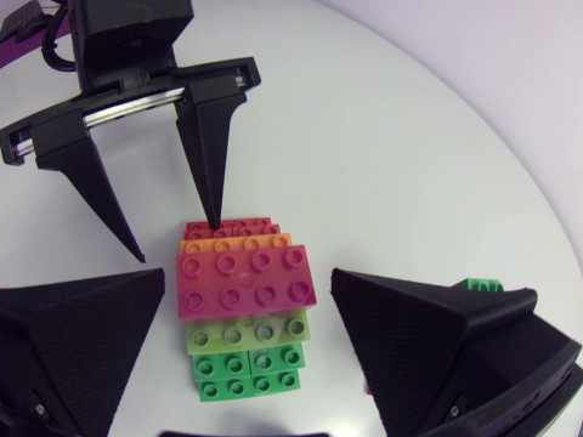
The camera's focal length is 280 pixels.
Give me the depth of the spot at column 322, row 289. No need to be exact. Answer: The camera is 21 centimetres from the spot at column 322, row 289.
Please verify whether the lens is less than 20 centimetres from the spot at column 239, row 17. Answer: Nope.
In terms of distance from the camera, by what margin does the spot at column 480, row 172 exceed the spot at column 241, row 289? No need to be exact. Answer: 24 centimetres farther.
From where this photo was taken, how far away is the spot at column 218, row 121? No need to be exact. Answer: It's 14 centimetres away.
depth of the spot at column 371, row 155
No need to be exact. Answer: 30 centimetres from the camera.
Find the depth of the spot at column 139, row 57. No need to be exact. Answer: I'd say 10 centimetres.
